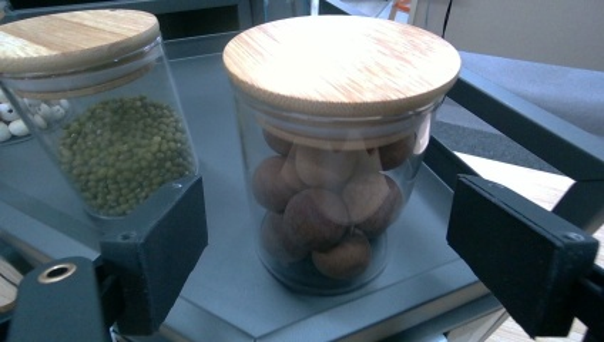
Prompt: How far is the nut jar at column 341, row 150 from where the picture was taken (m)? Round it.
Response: Estimated at 0.08 metres.

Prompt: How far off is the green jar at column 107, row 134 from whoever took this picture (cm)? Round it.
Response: It's roughly 12 centimetres from the lens.

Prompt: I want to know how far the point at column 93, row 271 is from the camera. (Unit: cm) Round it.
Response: I'd estimate 6 centimetres.

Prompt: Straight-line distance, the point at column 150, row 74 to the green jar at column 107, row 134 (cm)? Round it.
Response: I'd say 3 centimetres.

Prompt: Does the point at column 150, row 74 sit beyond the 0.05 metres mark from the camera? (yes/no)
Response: Yes

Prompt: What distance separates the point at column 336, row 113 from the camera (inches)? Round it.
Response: That's 3 inches.

